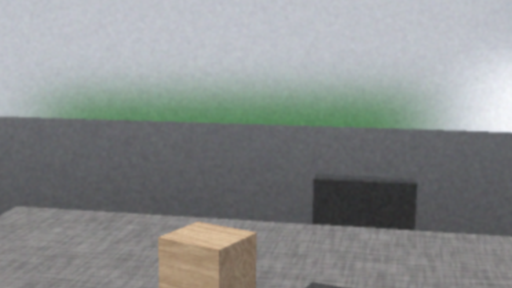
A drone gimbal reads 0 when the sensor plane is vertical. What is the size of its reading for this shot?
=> 10 degrees
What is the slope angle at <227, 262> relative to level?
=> 90 degrees
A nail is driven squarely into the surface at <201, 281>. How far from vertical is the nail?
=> 90 degrees
